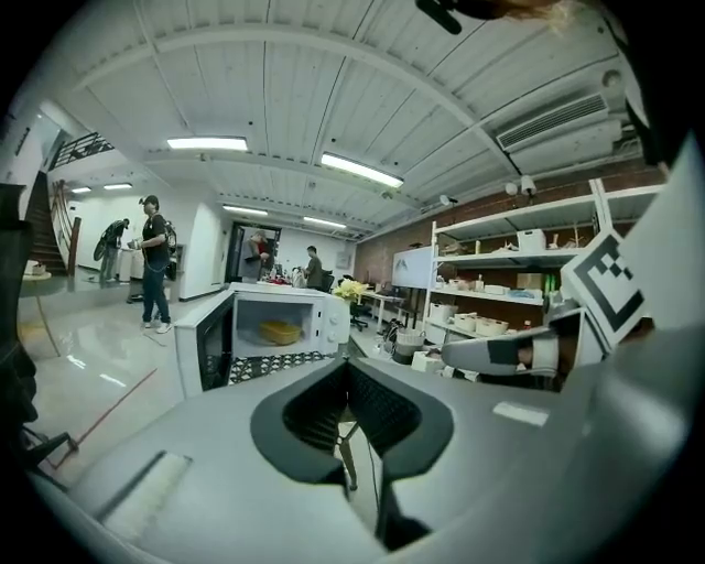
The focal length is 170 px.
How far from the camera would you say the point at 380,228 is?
199.39 inches

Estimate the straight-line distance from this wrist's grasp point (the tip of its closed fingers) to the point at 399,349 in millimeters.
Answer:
2166

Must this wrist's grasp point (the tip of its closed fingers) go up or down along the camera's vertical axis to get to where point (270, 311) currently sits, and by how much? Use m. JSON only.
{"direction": "down", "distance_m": 0.099}

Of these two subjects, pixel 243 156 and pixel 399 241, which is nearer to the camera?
pixel 243 156

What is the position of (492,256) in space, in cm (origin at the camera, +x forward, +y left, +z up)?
(144.2, -155.1, 25.6)

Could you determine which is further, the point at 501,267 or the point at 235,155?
the point at 235,155

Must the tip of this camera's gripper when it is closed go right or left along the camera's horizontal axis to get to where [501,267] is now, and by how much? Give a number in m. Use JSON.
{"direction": "right", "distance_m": 2.038}

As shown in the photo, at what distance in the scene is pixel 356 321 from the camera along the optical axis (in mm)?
3561

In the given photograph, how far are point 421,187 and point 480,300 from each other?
226.0 centimetres

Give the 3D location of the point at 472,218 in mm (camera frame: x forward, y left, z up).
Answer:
(2315, -2073, 1029)

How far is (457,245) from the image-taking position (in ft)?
6.61

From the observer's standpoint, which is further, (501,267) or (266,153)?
(266,153)

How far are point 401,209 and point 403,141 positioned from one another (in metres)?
2.19

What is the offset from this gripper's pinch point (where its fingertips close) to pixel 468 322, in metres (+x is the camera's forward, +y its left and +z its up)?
(1.417, -1.283, -0.402)

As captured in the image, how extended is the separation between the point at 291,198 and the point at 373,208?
2.18 metres

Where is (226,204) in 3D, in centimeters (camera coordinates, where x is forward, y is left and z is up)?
(358.0, 321.0, 199.7)

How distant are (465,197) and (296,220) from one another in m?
4.43

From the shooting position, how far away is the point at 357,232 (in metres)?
5.41

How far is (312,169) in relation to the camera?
2535 mm

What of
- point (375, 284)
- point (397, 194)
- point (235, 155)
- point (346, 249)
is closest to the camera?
point (235, 155)

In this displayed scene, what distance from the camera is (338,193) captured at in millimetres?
3522

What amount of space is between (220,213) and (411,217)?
17.339 ft

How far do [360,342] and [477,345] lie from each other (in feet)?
9.14

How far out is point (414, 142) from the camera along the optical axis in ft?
5.80

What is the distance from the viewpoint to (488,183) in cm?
204.5

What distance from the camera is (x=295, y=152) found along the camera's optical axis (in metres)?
2.21

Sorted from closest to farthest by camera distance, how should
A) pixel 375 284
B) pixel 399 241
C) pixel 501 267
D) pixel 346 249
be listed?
pixel 501 267 → pixel 399 241 → pixel 375 284 → pixel 346 249
